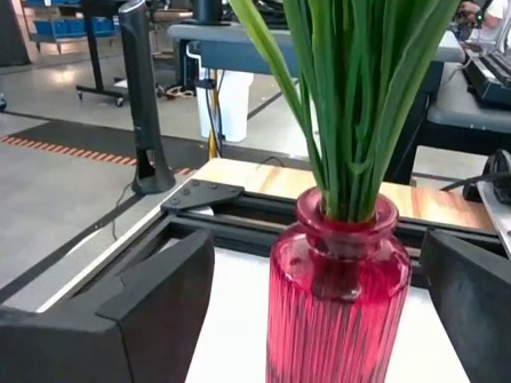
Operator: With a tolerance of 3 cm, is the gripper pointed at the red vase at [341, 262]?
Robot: yes
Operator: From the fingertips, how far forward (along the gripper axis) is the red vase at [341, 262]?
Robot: About 6 mm.
